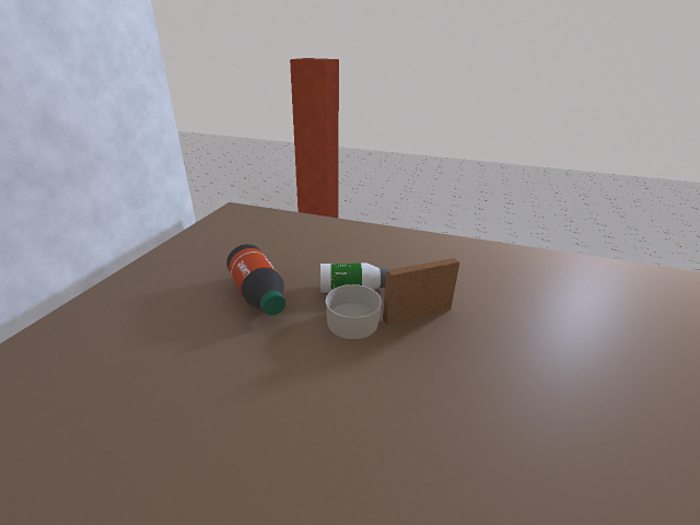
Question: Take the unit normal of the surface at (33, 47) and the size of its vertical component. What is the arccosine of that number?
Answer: 90 deg

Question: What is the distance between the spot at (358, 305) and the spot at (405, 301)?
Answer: 0.070 m

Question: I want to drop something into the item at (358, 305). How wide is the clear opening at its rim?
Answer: 0.070 m

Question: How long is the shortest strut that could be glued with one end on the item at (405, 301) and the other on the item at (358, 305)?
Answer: 0.005 m

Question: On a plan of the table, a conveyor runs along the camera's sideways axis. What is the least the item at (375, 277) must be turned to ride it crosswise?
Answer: 86 deg

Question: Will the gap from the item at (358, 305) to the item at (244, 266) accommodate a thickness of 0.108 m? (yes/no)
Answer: no

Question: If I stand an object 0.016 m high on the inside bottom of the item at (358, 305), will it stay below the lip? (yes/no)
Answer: yes

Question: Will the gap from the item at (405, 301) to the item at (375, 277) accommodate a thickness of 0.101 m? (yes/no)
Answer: no

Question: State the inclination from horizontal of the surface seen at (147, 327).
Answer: 0 deg

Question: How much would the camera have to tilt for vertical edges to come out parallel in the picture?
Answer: 31 deg

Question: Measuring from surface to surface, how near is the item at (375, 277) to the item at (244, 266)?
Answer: 0.051 m

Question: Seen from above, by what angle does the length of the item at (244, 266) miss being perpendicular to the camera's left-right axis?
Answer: 31 deg

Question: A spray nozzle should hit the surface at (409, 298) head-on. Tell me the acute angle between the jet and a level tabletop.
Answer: 0 deg

